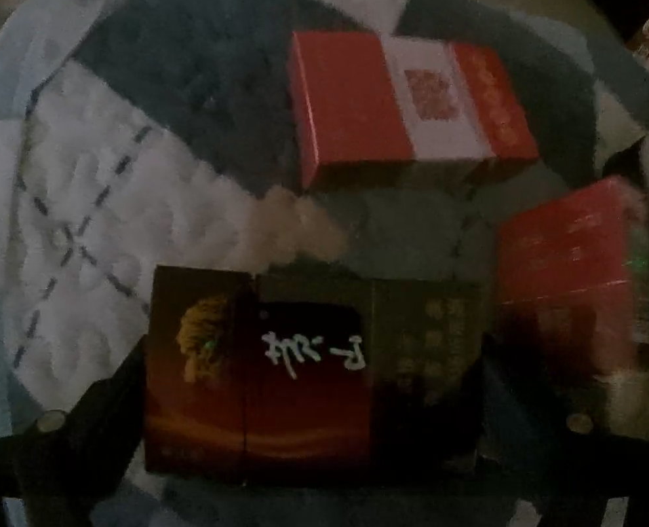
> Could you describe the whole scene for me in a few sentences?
Three small boxes rest on a quilted cloth patterned in pale and dark grey-blue patches with dashed lines. Two of the boxes are mostly red, and the one nearest the gripper is dark with a reddish lower part, a golden tree-like picture and white writing. Black gripper jaws come in from the lower left and lower right.
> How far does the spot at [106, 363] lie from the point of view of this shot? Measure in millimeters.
The camera is 113mm from the spot at [106, 363].
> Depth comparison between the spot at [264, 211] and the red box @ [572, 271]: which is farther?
the spot at [264, 211]
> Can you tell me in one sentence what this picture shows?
It shows a few small boxes lying on a patterned quilted fabric, with dark gripper jaws reaching in at the bottom on either side of one of them.
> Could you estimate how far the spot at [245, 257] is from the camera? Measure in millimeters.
That's 130mm.
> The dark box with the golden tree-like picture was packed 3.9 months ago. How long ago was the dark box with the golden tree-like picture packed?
It was packed 3.9 months ago.
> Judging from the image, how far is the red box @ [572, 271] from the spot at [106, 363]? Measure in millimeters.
Around 148mm, point to point.
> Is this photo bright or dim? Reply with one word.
Dim
